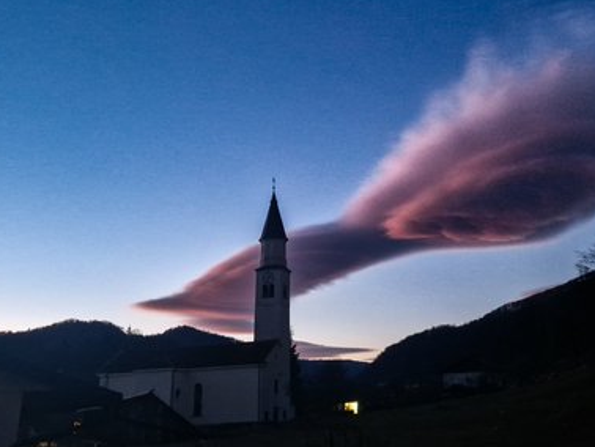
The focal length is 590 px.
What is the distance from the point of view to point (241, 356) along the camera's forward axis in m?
63.9

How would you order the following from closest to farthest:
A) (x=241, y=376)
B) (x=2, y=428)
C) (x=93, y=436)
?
(x=2, y=428), (x=93, y=436), (x=241, y=376)

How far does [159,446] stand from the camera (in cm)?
2750

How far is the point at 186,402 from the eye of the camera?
64.7 metres

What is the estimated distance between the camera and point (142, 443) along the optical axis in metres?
27.0

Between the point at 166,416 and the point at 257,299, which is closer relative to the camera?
the point at 166,416

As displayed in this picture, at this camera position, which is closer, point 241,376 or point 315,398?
point 241,376

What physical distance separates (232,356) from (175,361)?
6381 mm

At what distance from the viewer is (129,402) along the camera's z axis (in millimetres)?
28766

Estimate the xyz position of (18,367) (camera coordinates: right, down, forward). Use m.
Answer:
(-5.48, 2.81, 12.48)

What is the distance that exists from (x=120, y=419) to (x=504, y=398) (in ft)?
86.3

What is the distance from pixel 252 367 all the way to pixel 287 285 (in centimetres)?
1270

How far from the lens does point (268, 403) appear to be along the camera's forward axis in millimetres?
62866

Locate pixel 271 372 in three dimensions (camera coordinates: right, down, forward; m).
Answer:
(-2.54, 15.47, 63.77)

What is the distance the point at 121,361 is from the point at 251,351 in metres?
15.5

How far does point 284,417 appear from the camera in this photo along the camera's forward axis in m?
65.6

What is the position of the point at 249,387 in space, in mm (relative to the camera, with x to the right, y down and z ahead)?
(-4675, 16531, 61983)

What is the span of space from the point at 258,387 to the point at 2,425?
167 ft

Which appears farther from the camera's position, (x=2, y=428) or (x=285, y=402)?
(x=285, y=402)

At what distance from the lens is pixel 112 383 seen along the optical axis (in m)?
68.7

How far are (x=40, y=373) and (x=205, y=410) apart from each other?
54.3 metres

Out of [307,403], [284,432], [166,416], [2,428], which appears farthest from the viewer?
[307,403]

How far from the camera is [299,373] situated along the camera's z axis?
7402 cm
